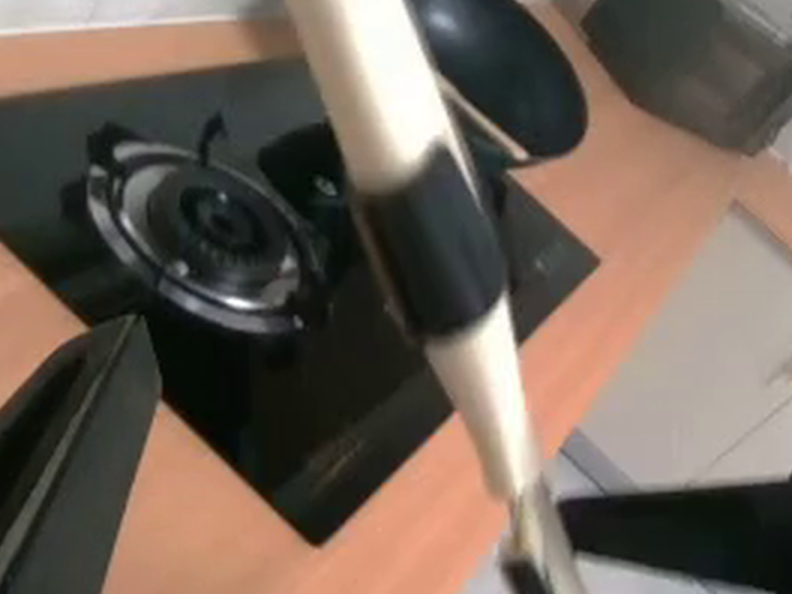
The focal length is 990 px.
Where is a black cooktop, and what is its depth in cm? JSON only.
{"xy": [310, 400], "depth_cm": 70.4}
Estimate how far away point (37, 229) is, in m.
0.644
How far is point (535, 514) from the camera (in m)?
0.174
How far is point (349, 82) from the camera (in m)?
0.130
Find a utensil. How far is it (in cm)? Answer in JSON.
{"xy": [415, 205], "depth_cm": 13.9}
